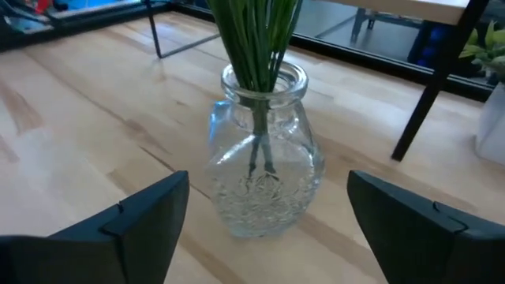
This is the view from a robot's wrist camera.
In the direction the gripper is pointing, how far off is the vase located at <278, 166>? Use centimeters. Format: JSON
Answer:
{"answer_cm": 3.6}
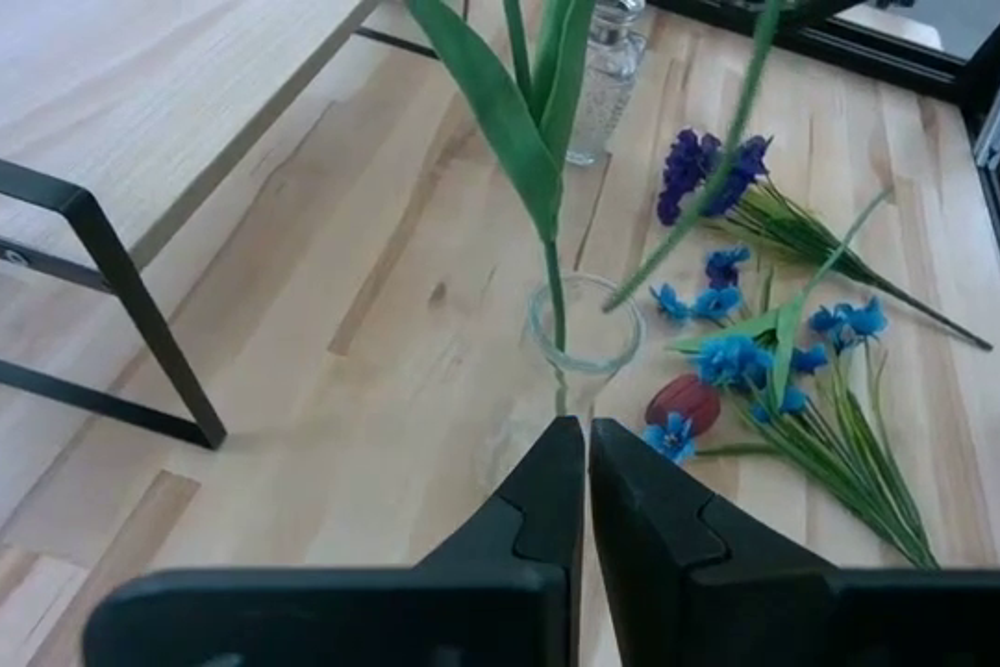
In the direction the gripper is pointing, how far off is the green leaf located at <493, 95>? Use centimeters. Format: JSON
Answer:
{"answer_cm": 7.7}
